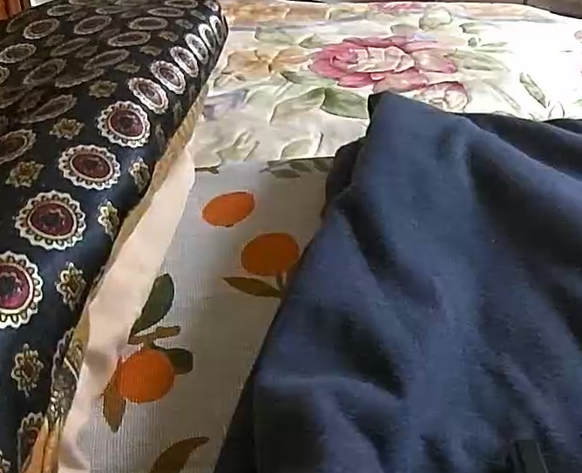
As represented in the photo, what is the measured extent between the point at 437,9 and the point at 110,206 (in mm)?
1211

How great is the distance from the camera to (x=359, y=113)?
0.770 meters

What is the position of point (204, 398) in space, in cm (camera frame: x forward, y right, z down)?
(14.1, -2.5, 4.2)

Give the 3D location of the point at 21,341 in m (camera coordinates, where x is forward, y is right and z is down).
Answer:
(0.084, -0.048, 0.015)

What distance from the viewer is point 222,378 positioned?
0.478 ft

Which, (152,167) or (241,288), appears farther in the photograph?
(241,288)

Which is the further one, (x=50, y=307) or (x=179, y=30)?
(x=179, y=30)

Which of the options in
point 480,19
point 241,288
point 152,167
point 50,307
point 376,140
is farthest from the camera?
point 480,19

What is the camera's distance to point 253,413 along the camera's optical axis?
0.126 meters

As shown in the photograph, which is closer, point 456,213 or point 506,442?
point 506,442

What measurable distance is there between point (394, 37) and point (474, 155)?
2.946ft

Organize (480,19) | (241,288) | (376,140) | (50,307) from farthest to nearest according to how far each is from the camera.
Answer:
(480,19)
(376,140)
(241,288)
(50,307)

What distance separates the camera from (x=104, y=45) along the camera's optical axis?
0.541 feet

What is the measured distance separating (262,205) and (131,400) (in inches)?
3.45

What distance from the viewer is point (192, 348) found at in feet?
0.508

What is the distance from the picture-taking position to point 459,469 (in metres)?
0.108

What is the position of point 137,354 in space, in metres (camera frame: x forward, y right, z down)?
(0.156, -0.047, 0.033)

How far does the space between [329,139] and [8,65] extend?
57.7 centimetres

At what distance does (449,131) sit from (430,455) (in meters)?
0.140

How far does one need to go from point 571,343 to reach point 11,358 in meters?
0.136

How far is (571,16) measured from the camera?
1.672 meters

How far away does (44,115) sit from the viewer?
0.125 meters

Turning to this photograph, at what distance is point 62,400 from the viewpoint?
10.3 centimetres
